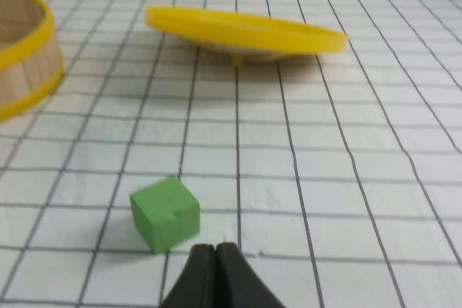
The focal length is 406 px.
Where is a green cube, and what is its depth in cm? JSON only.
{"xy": [166, 214], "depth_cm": 25.3}
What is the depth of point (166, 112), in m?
0.401
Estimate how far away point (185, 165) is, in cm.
34.1
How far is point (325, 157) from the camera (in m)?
0.348
